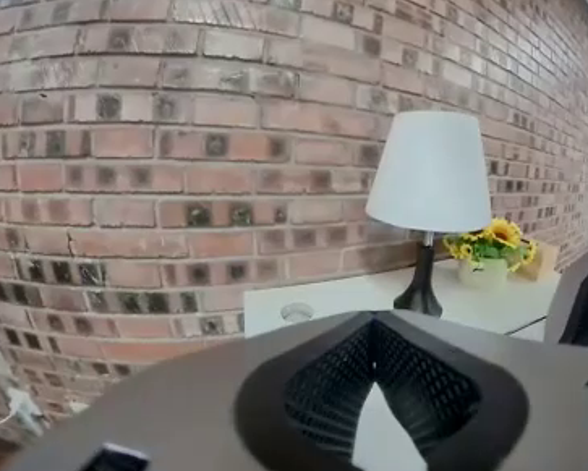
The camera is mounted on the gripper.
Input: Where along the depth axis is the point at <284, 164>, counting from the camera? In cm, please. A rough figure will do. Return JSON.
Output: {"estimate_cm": 45}
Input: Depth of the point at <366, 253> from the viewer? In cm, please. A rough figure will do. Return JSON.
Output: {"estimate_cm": 56}
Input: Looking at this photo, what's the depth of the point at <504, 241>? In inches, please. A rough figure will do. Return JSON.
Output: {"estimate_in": 15}
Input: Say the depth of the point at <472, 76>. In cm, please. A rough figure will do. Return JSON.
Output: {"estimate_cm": 45}
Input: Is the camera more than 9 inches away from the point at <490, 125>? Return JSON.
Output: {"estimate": true}
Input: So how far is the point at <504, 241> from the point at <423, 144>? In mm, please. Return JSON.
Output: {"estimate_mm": 309}
